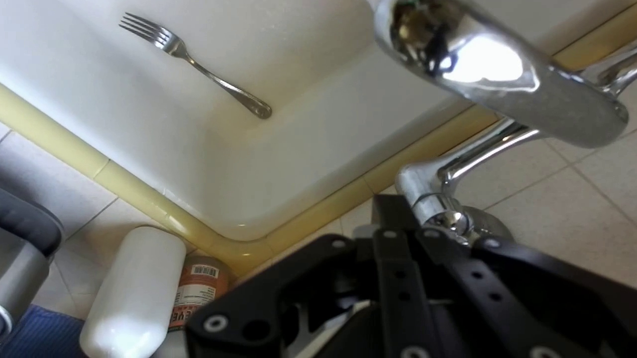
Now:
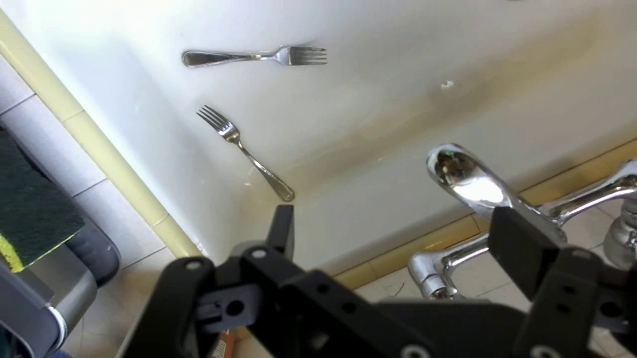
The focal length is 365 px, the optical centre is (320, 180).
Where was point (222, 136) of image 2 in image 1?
[162, 50]
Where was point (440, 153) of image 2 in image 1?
[395, 4]
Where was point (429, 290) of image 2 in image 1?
[422, 217]
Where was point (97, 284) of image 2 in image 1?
[45, 255]
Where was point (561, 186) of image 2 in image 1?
[609, 38]
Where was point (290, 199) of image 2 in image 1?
[268, 115]
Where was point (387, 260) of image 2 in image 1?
[384, 172]
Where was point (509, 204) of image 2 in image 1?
[533, 77]
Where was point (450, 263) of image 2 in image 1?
[449, 176]
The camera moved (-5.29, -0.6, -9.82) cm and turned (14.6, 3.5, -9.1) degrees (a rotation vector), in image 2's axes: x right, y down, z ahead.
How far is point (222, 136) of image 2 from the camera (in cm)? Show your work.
Same point in image 1: (162, 50)
Lens distortion: small
With the camera's turn undone = (162, 50) rotated by (-14.6, -3.5, 9.1) degrees = (161, 122)
Parallax in x = 161 - 222 = -61 px
Pixels from centre = 161 - 320 = -159 px
Depth = (focal length * move right - pixels from centre * move ahead) / parallax = (365 * (-5.29) - (-159) * (-9.82)) / (-61) = (-1930.85 - 1561.38) / (-61) = -3492.23 / (-61) = 57.2 cm
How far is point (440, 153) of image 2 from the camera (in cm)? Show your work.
Same point in image 1: (395, 4)
Lens distortion: small
With the camera's turn undone = (395, 4) rotated by (-14.6, -3.5, 9.1) degrees = (385, 120)
Parallax in x = 385 - 440 = -55 px
Pixels from centre = 385 - 320 = 65 px
Depth = (focal length * move right - pixels from centre * move ahead) / parallax = (365 * (-5.29) - 65 * (-9.82)) / (-55) = (-1930.85 - (-638.3)) / (-55) = -1292.55 / (-55) = 23.5 cm
